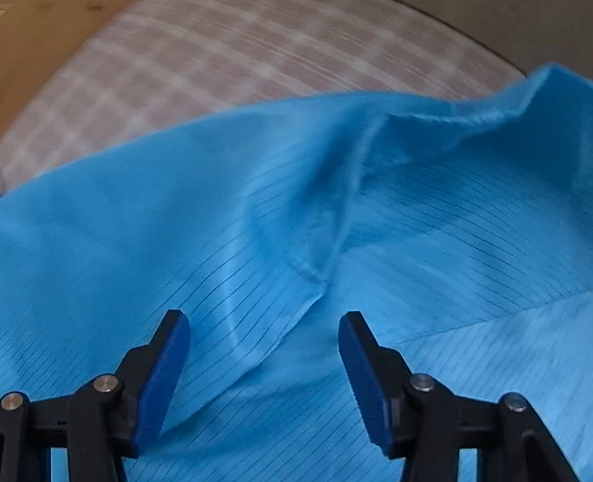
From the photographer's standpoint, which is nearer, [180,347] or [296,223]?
[180,347]

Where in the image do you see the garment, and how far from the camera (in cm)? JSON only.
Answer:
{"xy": [316, 403], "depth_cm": 12.9}

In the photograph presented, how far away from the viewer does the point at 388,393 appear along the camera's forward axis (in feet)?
0.25

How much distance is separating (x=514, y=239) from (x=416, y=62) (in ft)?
0.41

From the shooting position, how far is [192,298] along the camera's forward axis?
12.8 centimetres

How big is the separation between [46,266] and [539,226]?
11.21 inches

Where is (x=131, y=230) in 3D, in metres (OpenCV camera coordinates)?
(-0.083, -0.005, 0.157)

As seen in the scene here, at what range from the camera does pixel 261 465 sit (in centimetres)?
12.0

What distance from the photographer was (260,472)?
11.9 centimetres

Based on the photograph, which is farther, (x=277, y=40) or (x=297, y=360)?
(x=277, y=40)

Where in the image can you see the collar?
(525, 104)

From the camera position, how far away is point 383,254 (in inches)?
6.15

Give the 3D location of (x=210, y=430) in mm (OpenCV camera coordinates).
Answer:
(-34, 79, 122)

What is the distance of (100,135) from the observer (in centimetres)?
19.9

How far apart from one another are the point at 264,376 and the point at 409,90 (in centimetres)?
17.6

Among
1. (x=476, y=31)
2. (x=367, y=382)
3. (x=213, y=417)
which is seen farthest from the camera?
(x=476, y=31)

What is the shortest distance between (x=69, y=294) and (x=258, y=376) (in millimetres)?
115

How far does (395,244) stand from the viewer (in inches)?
6.21

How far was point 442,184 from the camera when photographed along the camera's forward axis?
16.2 centimetres
